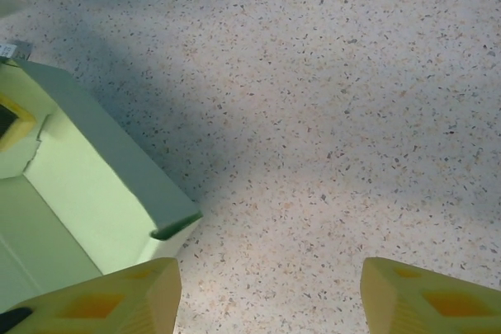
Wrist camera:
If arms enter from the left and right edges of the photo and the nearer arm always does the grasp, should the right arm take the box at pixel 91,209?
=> no
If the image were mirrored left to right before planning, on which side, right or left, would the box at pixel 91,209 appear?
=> right
